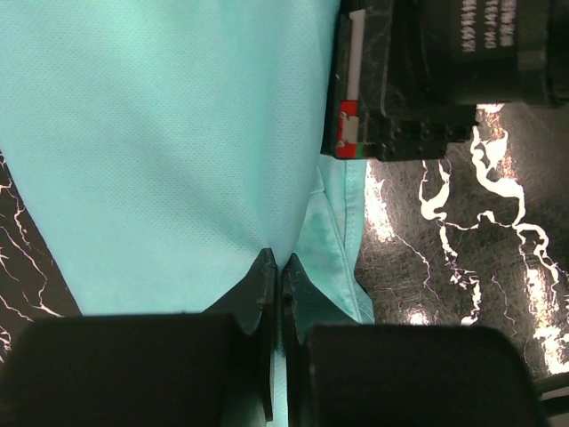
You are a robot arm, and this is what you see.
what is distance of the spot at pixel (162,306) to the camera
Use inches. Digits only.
9.2
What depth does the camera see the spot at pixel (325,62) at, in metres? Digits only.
0.134
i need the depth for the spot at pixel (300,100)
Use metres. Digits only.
0.131
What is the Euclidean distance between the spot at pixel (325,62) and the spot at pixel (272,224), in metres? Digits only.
0.067
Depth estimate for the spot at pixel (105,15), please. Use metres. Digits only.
0.180
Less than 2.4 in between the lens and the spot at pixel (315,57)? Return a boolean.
False
